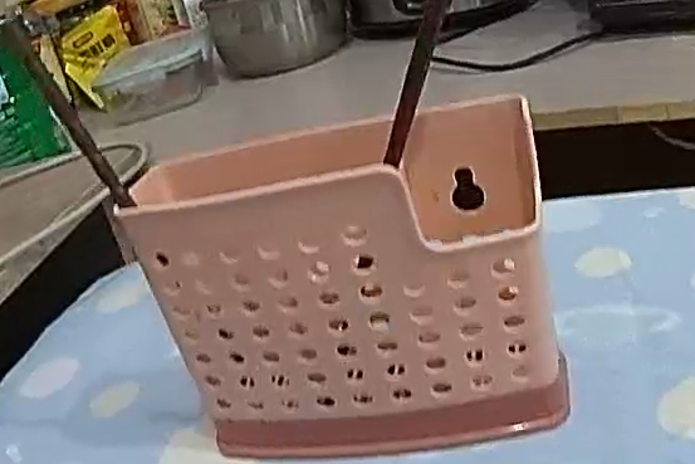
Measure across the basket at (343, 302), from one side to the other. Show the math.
Physical size ≈ 16.0 cm
Opposite edges: (316, 130), (374, 453)
Size in pixels = √((374 - 316)² + (453 - 130)²) = 328 px
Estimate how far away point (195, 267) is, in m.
0.339
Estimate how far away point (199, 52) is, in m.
0.876
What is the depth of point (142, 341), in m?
0.524
